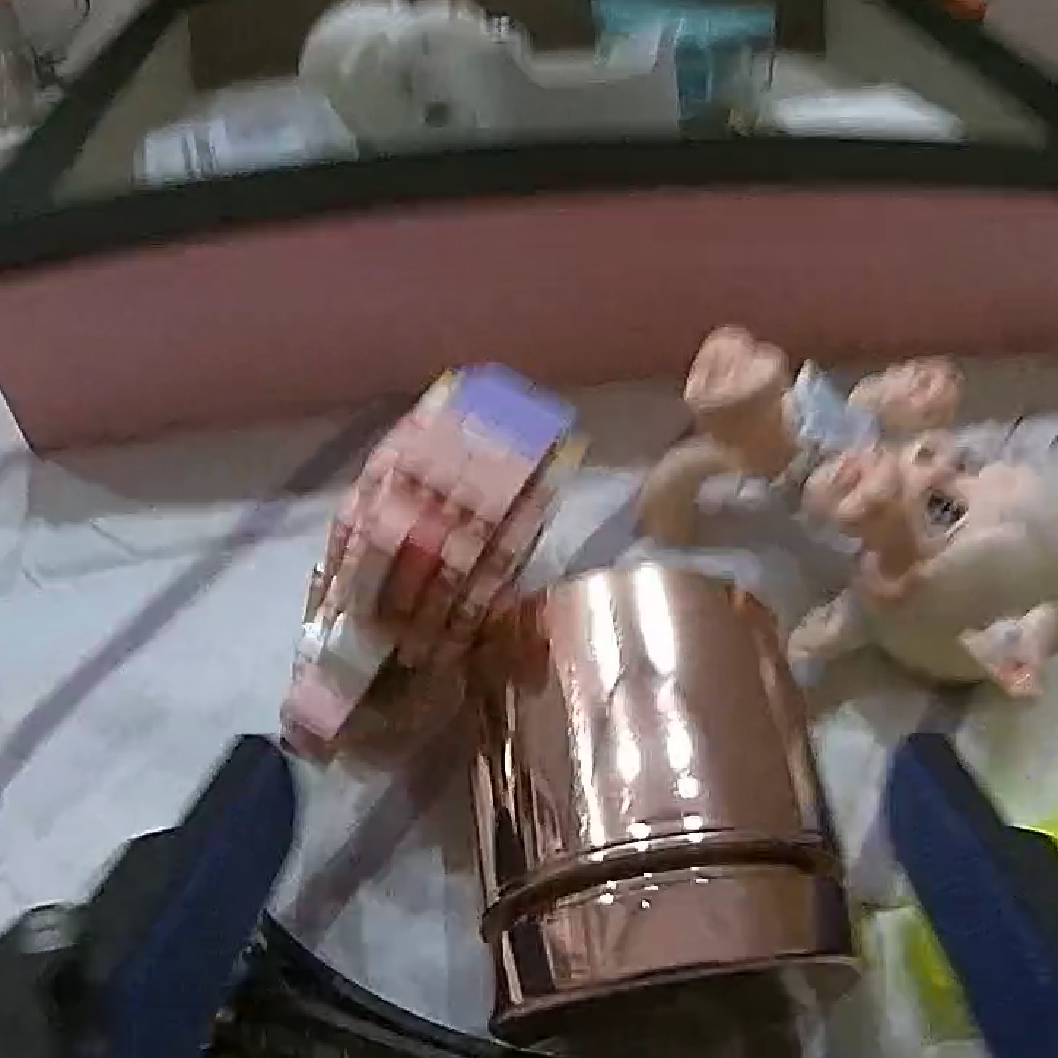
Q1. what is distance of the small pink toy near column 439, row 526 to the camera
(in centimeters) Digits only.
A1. 11.1

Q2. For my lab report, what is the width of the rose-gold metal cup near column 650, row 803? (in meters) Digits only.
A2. 0.042

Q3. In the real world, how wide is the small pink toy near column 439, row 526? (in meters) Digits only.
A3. 0.024

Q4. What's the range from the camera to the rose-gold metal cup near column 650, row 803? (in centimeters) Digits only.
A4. 9.5

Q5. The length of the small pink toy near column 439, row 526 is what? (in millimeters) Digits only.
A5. 61

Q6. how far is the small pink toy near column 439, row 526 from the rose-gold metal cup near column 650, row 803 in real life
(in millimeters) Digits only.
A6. 43

